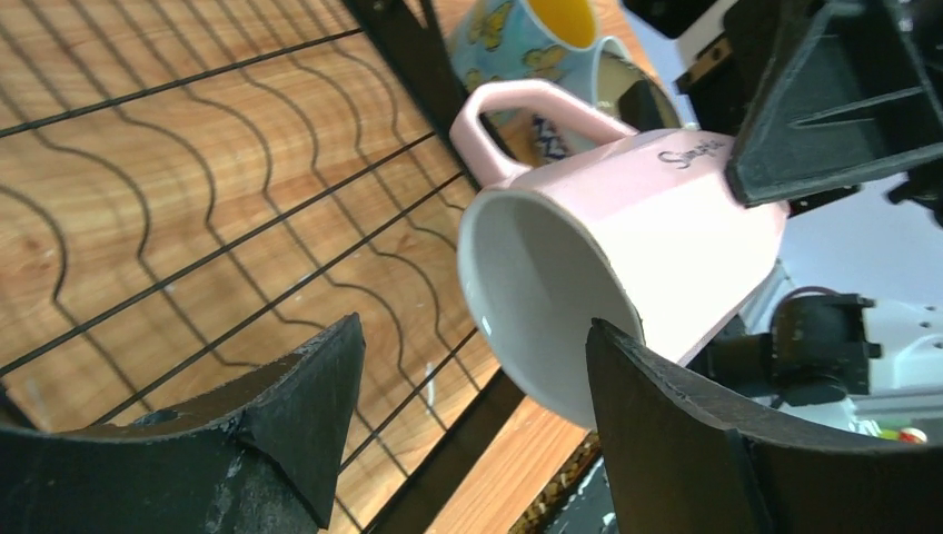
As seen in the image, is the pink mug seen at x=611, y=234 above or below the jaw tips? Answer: In the image, the pink mug seen at x=611, y=234 is above the jaw tips.
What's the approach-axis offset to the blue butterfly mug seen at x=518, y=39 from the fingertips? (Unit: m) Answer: It's 0.250 metres.
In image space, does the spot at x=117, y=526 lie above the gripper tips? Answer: No.
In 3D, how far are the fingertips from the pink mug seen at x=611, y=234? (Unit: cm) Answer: Something like 5.1 centimetres.
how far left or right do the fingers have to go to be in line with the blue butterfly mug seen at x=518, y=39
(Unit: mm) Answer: Just about 27 millimetres right.
